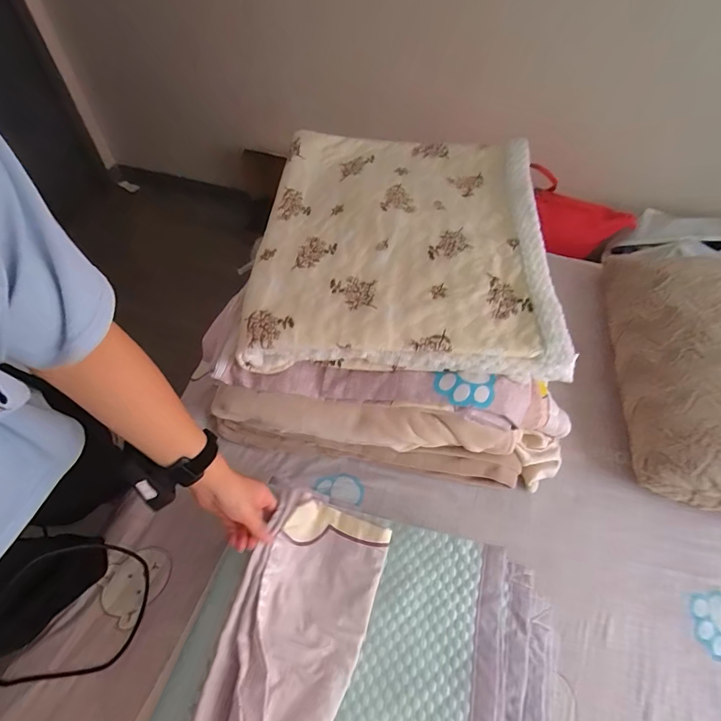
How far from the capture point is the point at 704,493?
676 millimetres

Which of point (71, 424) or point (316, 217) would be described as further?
point (316, 217)

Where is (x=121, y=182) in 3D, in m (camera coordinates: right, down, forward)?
(-1.272, -0.949, 2.165)

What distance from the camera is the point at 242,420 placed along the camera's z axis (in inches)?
27.48

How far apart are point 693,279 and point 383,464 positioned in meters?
0.782

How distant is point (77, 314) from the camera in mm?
316

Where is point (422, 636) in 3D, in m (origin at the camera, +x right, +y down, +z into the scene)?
(0.082, 0.367, 0.541)

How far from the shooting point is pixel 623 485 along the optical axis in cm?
74.8

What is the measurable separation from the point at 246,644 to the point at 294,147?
798mm

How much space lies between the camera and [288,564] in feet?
1.807

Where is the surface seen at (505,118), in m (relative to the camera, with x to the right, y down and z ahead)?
(0.236, -0.394, 0.662)

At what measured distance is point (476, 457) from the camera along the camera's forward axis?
69.8 centimetres

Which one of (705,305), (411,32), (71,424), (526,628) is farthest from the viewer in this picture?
(705,305)

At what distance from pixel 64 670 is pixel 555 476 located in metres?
0.805

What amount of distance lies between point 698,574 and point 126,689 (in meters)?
0.889

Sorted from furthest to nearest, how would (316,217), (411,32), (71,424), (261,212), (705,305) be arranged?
(261,212) > (705,305) > (316,217) > (71,424) > (411,32)

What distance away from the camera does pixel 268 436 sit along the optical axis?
728 millimetres

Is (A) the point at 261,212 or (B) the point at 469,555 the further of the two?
(A) the point at 261,212

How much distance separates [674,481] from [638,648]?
261 millimetres

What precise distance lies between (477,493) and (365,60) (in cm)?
70.5

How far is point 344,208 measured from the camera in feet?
2.281

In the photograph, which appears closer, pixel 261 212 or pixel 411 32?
pixel 411 32

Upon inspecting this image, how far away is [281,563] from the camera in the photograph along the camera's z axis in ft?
1.775
